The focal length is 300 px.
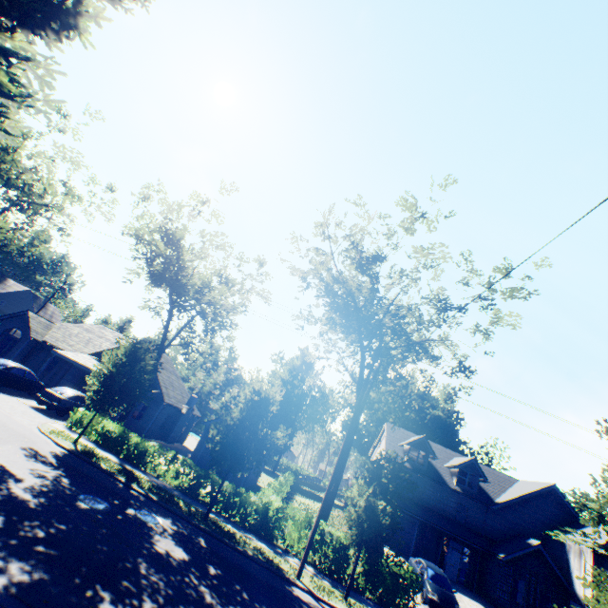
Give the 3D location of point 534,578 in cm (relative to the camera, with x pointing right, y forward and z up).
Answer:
(1868, 2466, -2223)

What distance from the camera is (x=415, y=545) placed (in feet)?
90.8

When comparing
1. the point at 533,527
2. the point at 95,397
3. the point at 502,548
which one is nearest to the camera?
the point at 95,397

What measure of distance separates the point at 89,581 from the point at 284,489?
21.3 m

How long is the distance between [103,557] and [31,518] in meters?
2.22

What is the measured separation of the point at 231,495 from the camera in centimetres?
1677

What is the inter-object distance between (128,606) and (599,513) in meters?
10.4

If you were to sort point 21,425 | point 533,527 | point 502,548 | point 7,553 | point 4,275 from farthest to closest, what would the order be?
point 4,275, point 533,527, point 502,548, point 21,425, point 7,553

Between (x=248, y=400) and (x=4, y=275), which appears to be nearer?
(x=248, y=400)

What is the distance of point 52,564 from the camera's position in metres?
6.93

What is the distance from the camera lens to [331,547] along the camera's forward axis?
1641 centimetres

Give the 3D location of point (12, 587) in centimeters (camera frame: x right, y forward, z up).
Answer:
(-560, 584, -545)

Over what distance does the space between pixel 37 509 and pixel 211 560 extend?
231 inches

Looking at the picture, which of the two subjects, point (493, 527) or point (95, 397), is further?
point (493, 527)

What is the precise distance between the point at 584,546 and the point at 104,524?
3412 centimetres

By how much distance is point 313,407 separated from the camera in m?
59.8

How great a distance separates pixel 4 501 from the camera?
8.36 m

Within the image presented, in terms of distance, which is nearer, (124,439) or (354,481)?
(354,481)

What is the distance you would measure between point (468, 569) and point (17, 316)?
1968 inches

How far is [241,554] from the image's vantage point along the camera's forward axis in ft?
42.1

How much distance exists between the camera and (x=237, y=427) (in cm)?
1551

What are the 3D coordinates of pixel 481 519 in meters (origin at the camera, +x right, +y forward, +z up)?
(16.64, 28.55, -20.21)

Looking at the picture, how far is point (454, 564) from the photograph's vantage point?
27109mm
